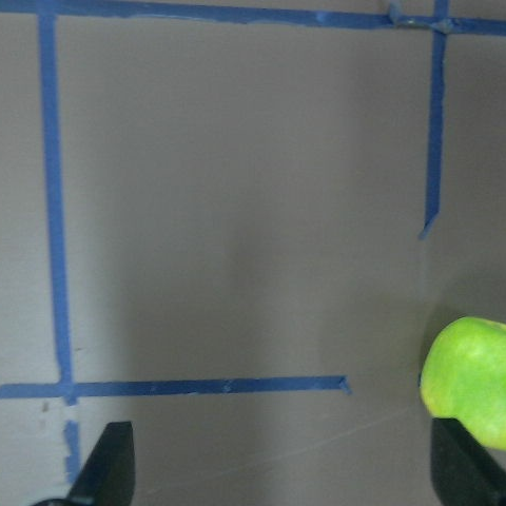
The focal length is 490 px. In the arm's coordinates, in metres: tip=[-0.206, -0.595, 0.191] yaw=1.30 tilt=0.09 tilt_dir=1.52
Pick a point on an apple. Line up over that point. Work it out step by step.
Apple: at (494, 376)
Going straight down, the gripper lands at: (235, 309)
Gap right in the image ≈ 0.163 m
Gap up in the image ≈ -0.040 m
Image right, in the arm's axes = (cos(yaw), sin(yaw)) = (cos(1.30), sin(1.30)) = (0.267, 0.964)
Image up, in the arm's axes = (-sin(yaw), cos(yaw)) = (-0.964, 0.267)
Move = gap right · image right + gap up · image up = 0.163 · (0.267, 0.964) + (-0.040) · (-0.964, 0.267) = (0.082, 0.146) m
Goal = tip + move = (-0.206, -0.595) + (0.082, 0.146) = (-0.124, -0.449) m
Length of the move = √(0.082² + 0.146²) = 0.167 m
Already lined up (within 0.02 m)? 0.167 ≥ 0.02, so no
